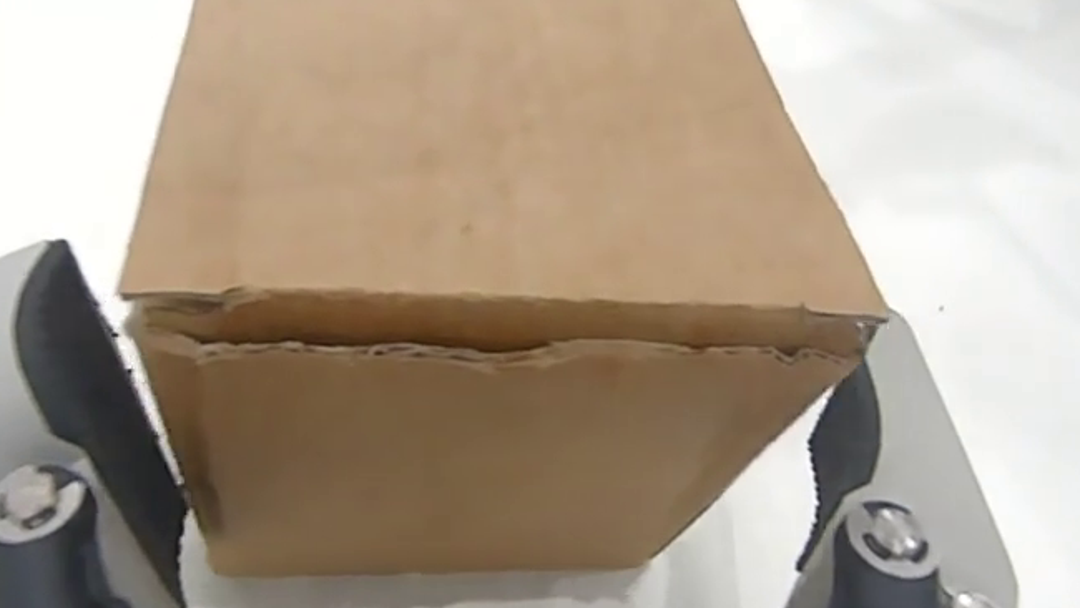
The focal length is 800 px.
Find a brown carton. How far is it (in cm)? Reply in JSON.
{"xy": [474, 145], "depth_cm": 10.1}
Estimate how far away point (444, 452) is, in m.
0.107
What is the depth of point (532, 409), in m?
0.099
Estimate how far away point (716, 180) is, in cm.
10.3
